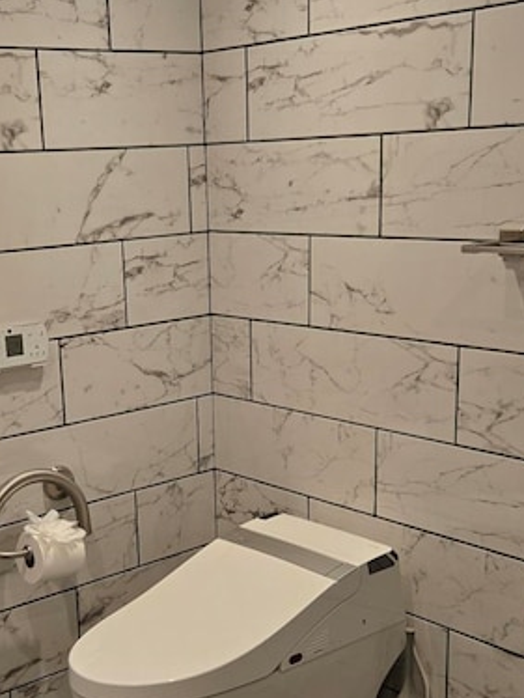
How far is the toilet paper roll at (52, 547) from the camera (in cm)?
236.7
